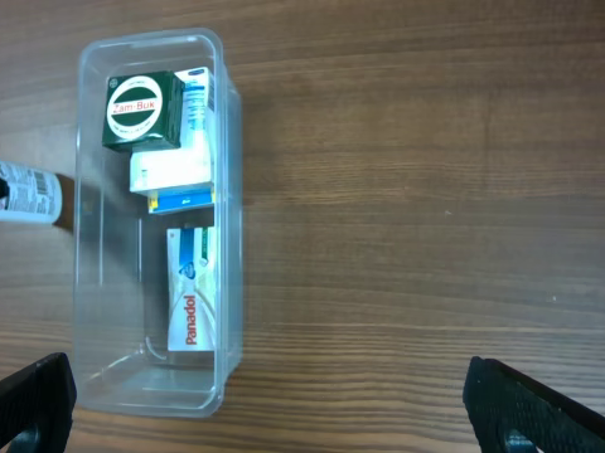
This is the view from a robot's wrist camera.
1. Find the true width of the green Zam-Buk box.
6.6 centimeters
2. Depth of the container at (139, 379) from the viewer?
38.9 centimeters
3. From the camera, how far is the small white bottle?
42.1 centimeters
